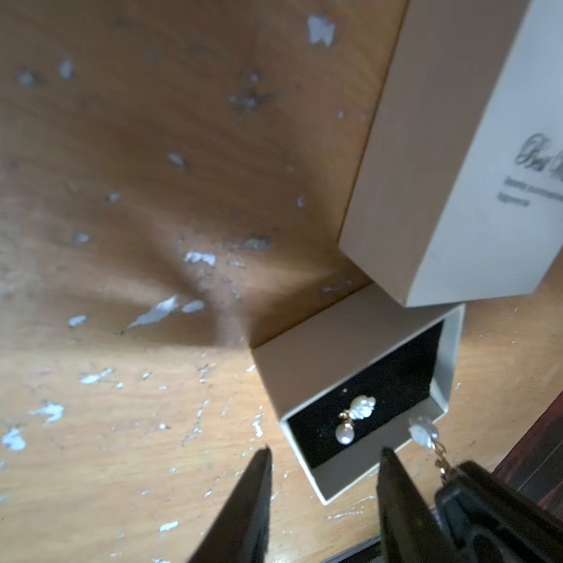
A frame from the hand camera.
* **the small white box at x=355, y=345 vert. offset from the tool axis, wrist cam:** up 0.020 m
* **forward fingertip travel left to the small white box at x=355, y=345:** 0.026 m
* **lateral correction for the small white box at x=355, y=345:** right 0.015 m
